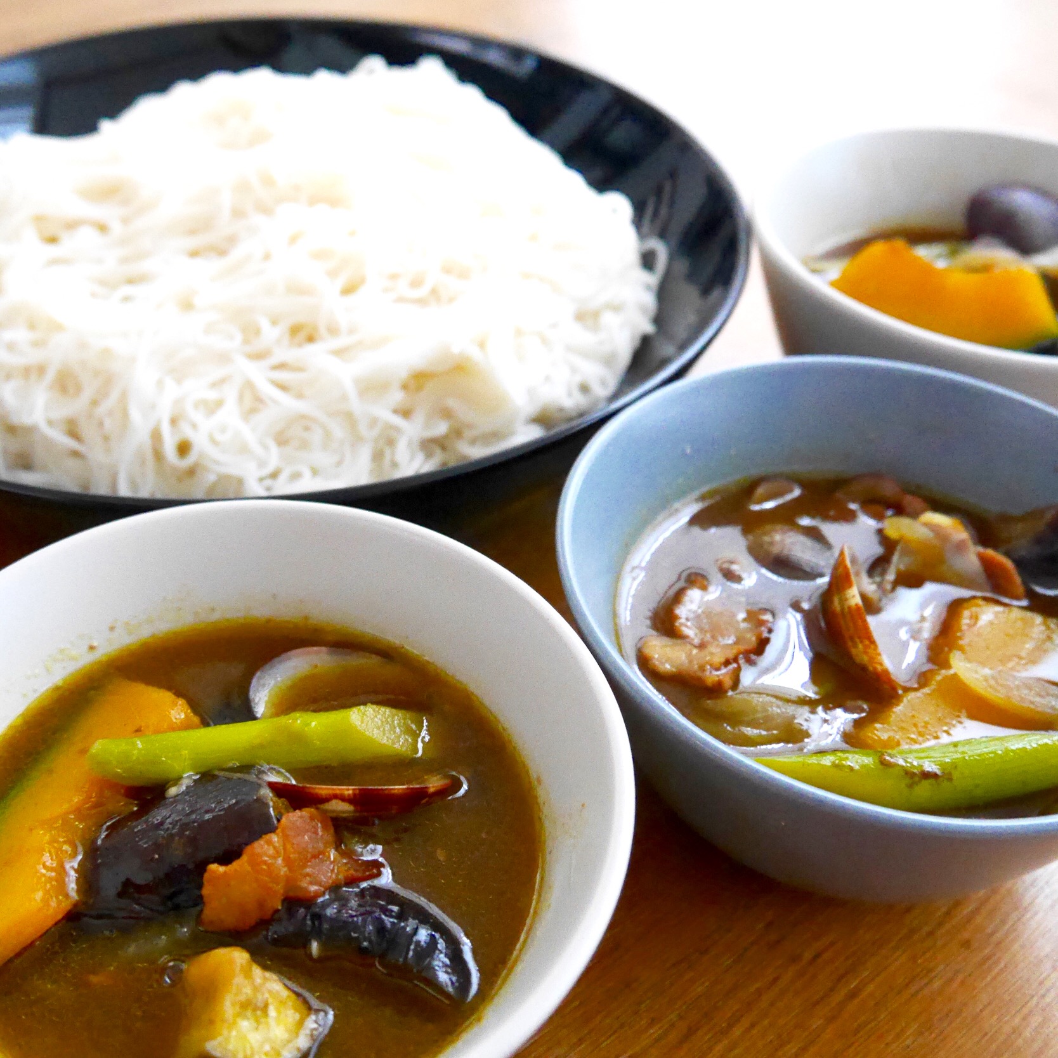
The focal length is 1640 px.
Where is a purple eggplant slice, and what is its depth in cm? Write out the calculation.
Pixel: (383, 932)
Endpoints: (281, 907), (476, 964)
Size in the image = sqrt((476 - 281)**2 + (964 - 907)**2) = 203 px
True size ~ 3.5 cm
Distance from the camera = focal length * true size / size in the image = 1640 * 3.5 / 203 = 28.3 cm
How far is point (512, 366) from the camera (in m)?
0.44
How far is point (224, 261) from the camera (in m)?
0.46
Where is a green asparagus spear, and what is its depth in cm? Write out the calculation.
Pixel: (262, 744)
Endpoints: (88, 763), (424, 728)
Size in the image = sqrt((424 - 88)**2 + (763 - 728)**2) = 338 px
True size ~ 6.3 cm
Distance from the camera = focal length * true size / size in the image = 1640 * 6.3 / 338 = 30.6 cm
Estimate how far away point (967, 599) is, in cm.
37.2
